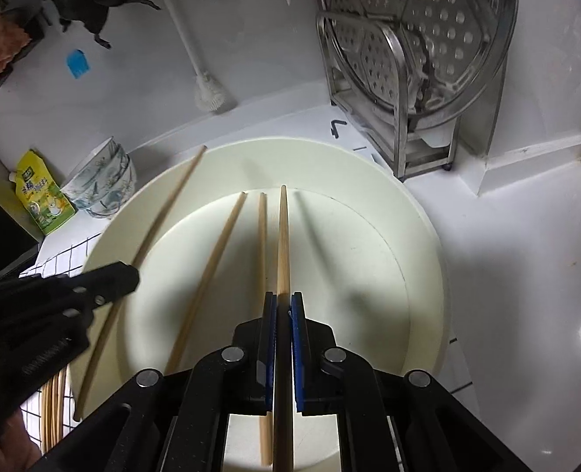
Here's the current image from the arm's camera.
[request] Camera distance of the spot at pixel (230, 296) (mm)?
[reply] 213 millimeters.
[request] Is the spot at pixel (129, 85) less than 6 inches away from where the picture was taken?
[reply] No.
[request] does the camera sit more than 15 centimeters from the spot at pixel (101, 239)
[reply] Yes.
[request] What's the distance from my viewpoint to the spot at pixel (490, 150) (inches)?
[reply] 8.3 inches.
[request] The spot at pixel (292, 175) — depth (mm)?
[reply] 254 millimeters.
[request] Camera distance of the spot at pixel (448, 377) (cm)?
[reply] 15.3 centimeters.
